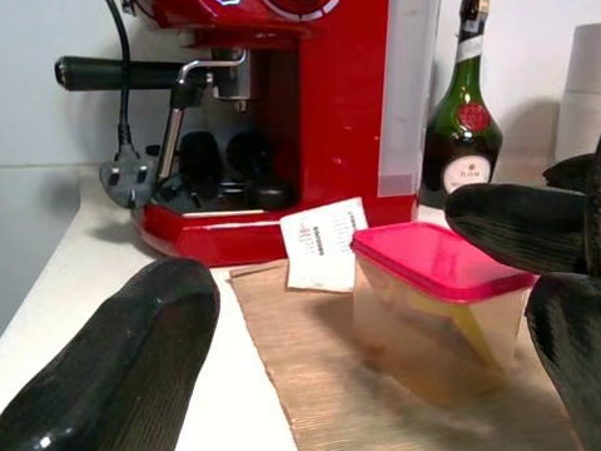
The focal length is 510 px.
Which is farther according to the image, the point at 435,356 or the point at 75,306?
the point at 75,306

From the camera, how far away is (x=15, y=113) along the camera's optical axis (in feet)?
1.816

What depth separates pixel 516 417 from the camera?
0.756ft

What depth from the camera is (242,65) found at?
44.7cm

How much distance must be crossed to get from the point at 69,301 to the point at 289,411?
20.0cm

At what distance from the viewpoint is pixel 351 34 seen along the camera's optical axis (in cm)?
39.6

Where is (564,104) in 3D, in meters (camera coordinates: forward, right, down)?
(0.565, 0.300, -0.137)

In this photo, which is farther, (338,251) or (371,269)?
(338,251)

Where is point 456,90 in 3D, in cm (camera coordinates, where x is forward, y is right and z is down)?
(57.8, 17.9, -15.3)

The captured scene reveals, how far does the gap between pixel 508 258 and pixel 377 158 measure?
265 millimetres

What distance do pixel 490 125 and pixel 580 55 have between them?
117 millimetres

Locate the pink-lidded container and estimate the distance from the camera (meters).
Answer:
[435, 313], 0.238 meters

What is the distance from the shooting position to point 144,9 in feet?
1.337

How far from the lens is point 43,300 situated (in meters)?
0.363

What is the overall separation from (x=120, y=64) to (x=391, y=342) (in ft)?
1.087

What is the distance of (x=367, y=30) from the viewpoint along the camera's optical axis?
399mm

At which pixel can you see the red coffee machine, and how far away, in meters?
(292, 75), 0.417 meters

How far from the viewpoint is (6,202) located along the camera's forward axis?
1.894ft

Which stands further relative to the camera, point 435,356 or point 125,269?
point 125,269
